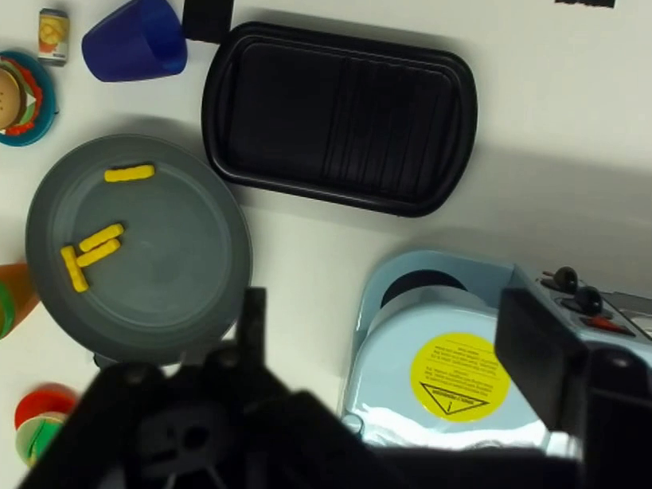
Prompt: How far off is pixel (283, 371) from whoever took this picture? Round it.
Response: 26 inches

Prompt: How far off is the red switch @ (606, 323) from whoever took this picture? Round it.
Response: 16 inches

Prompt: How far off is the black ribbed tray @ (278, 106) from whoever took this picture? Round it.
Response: 23 inches

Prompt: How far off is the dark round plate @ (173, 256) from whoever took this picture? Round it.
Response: 25 inches

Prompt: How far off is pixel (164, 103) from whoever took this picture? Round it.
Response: 23 inches

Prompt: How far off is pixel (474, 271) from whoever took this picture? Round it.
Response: 23 inches

